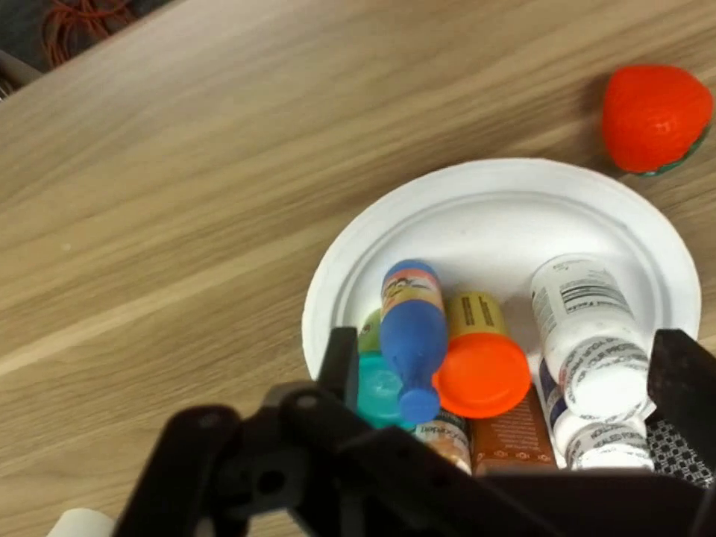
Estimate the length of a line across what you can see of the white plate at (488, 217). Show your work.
Real size ≈ 18.9 cm
Edges: (313, 277), (682, 240)
Size in pixels = √((682 - 313)² + (277 - 240)²) = 371 px
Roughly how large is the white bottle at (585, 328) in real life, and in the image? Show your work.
Real size ≈ 8.9 cm
Edges: (556, 258), (624, 420)
Size in pixels = √((624 - 556)² + (420 - 258)²) = 176 px
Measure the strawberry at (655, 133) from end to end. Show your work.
Real size ≈ 4.5 cm
Edges: (651, 175), (662, 65)
Size in pixels = √((662 - 651)² + (175 - 65)²) = 111 px
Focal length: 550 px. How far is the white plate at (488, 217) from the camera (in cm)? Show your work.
Distance from the camera = focal length · real size / size in pixels = 550 · 18.9 / 371 = 28.0 cm
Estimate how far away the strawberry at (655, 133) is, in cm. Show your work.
Distance from the camera = focal length · real size / size in pixels = 550 · 4.5 / 111 = 22.3 cm
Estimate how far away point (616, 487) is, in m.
0.093
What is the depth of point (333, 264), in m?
0.287
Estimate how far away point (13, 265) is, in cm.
31.4
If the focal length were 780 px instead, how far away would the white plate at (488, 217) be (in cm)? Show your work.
Distance from the camera = focal length · real size / size in pixels = 780 · 18.9 / 371 = 39.7 cm
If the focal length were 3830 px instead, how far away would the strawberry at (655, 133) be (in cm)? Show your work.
Distance from the camera = focal length · real size / size in pixels = 3830 · 4.5 / 111 = 155.3 cm
